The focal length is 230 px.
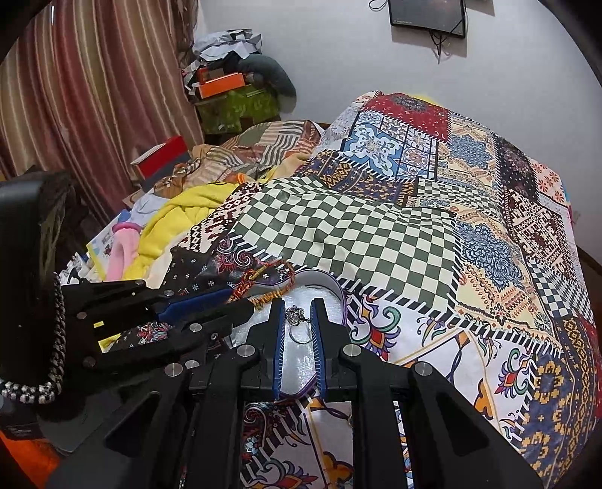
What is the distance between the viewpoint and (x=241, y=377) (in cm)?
6.8

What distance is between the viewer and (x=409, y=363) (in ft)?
0.471

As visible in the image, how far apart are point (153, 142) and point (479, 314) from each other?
6.177ft

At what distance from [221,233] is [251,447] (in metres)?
0.232

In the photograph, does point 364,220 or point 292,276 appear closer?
point 292,276

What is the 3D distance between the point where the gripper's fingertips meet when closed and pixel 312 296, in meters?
0.058

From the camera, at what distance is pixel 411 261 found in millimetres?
193

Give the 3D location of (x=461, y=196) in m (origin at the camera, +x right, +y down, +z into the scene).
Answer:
(0.298, -0.092, 0.327)

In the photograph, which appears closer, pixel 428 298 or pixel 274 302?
pixel 274 302

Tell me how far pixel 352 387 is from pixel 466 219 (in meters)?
0.317

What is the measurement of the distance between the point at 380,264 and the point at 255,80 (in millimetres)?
1512

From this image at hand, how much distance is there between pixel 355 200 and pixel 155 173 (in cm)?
101.1

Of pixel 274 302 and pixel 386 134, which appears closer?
pixel 274 302

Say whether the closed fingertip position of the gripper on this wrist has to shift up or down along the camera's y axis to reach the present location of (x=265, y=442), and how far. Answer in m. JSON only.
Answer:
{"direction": "down", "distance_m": 0.109}

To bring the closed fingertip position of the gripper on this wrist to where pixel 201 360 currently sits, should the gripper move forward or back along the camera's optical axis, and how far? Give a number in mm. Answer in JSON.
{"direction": "back", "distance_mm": 35}

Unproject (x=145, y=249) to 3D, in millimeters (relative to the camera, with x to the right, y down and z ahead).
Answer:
(-289, 1, 390)

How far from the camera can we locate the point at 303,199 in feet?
0.930

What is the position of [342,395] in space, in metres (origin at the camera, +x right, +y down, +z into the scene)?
(0.016, 0.049, 0.065)

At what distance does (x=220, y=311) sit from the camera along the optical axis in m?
0.130

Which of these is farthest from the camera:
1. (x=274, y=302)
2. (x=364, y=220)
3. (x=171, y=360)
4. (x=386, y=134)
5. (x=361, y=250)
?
(x=386, y=134)

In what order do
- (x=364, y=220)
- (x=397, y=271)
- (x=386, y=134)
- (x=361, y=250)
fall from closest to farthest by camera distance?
(x=397, y=271) < (x=361, y=250) < (x=364, y=220) < (x=386, y=134)

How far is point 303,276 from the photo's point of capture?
0.620 ft

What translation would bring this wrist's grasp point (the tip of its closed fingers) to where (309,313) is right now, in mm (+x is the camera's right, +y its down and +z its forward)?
(11, 13, 45)

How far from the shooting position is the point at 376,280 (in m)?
0.186

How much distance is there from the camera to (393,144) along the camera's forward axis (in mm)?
454

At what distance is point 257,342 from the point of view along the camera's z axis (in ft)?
0.285

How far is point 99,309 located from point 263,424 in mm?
141
